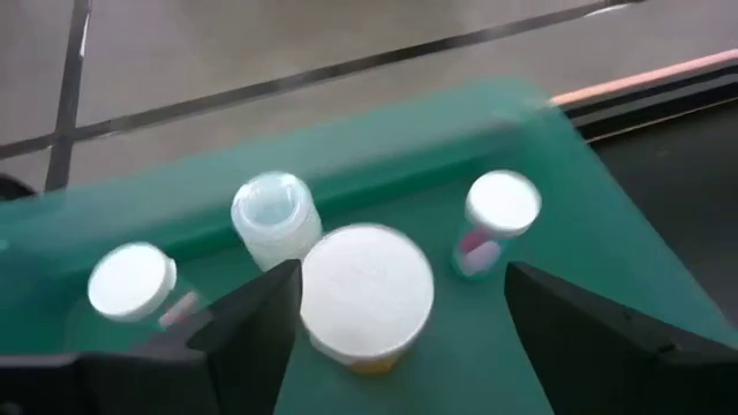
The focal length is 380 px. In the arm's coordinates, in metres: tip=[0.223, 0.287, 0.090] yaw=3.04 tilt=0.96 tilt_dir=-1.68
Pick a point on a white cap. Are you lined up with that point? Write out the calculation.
White cap: at (367, 293)
Where the gripper would land if lowered straight down: (403, 296)
Error right in the image ≈ -0.011 m
Error up in the image ≈ 0.002 m
Image right, in the arm's axes = (cos(yaw), sin(yaw)) = (cos(3.04), sin(3.04)) = (-0.995, 0.101)
Image up, in the arm's axes = (-sin(yaw), cos(yaw)) = (-0.101, -0.995)
Move = error right × image right + error up × image up = -0.011 × (-0.995, 0.101) + 0.002 × (-0.101, -0.995) = (0.011, -0.003) m
Target = tip + move = (0.223, 0.287) + (0.011, -0.003) = (0.234, 0.284) m
Distance to move = √(0.011² + (-0.003)²) = 0.011 m
Lined up (within 0.02 m)? 0.011 < 0.02, so yes
